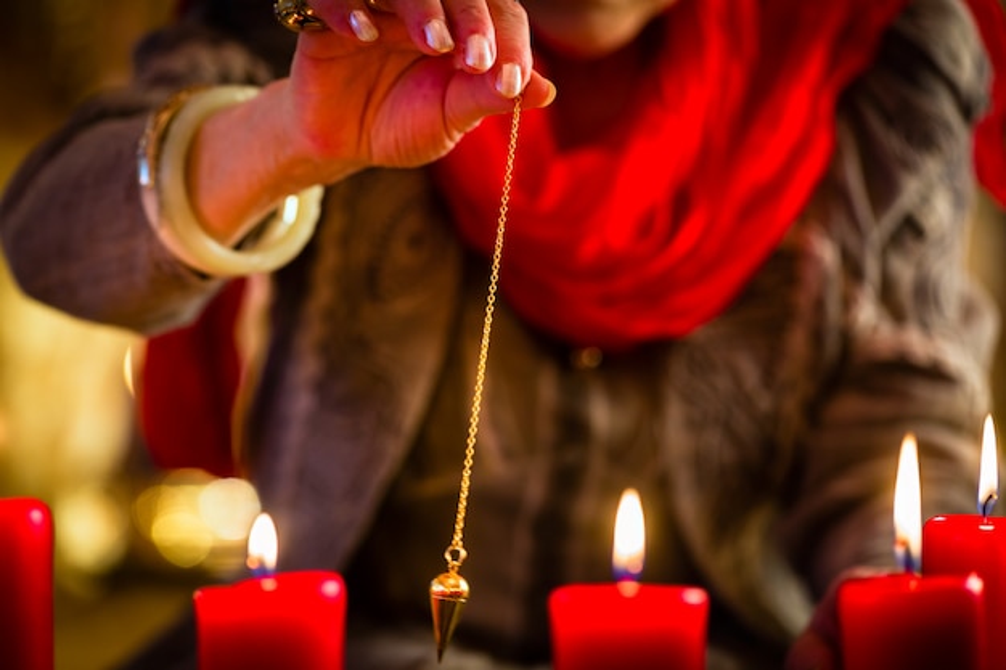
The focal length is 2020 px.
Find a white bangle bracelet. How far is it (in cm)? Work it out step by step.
Position in the image: (180, 209)
Opposite edges: (151, 116), (273, 269)
Span in pixels = √((273 − 151)² + (269 − 116)²) = 196 px
Actual span ≈ 7.9 cm
Distance from the camera = focal length × actual span ÷ span in pixels = 2020 × 7.9 ÷ 196 = 81.4 cm
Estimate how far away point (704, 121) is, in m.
0.947
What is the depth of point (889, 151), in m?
0.968
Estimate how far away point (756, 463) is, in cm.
96.8
